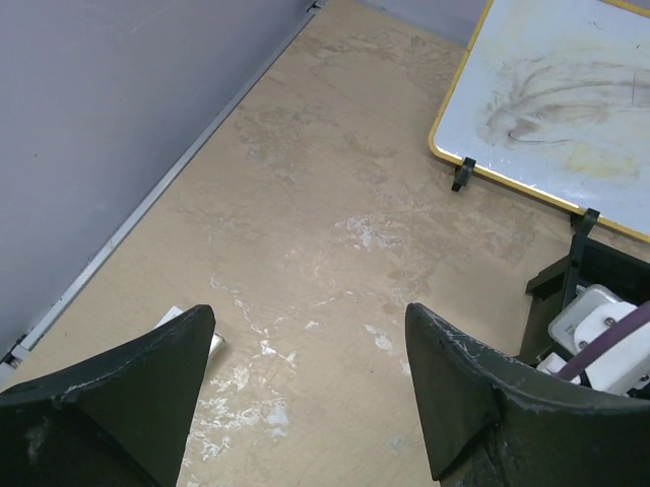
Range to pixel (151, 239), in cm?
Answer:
41.7 cm.
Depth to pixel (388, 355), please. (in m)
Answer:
0.387 m.
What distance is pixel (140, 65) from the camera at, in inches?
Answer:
14.9 in.
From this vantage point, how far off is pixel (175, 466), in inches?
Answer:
4.3 in.
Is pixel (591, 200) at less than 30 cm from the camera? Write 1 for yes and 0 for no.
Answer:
0
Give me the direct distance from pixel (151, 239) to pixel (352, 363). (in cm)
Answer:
24.6 cm.
